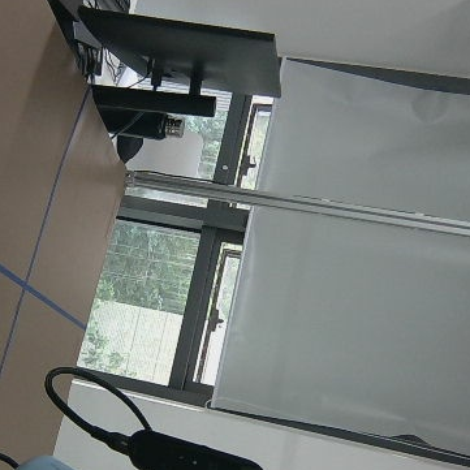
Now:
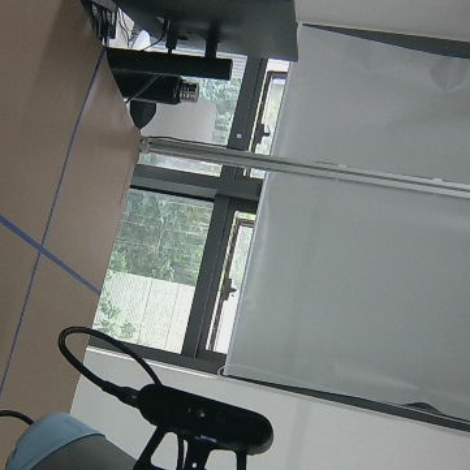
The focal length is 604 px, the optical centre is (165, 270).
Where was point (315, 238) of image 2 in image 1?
[301, 269]
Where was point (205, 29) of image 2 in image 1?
[189, 67]
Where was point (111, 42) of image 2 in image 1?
[97, 79]
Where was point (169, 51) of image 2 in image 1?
[155, 88]
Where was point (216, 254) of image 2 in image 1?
[203, 284]
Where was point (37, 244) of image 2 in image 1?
[21, 281]
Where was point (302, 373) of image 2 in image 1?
[290, 404]
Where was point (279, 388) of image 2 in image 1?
[267, 421]
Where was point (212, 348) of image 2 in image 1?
[200, 380]
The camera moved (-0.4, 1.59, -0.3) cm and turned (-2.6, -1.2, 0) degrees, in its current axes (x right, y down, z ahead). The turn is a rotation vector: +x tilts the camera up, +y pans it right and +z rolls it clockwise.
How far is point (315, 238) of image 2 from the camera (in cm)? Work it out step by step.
Match in image 1: (301, 269)
Lens distortion: small
Corrected for the turn = (301, 269) rotated by (2.6, 1.2, 0) degrees = (315, 241)
Disparity in y = 241 - 238 = 3 px, too small to triangulate
Estimated depth ≈ 264.0 cm
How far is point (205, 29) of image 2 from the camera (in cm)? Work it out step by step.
Match in image 1: (189, 67)
Lens distortion: small
Corrected for the turn = (189, 67) rotated by (2.6, 1.2, 0) degrees = (202, 36)
Disparity in y = 36 - 29 = 7 px, too small to triangulate
Estimated depth ≈ 112.5 cm
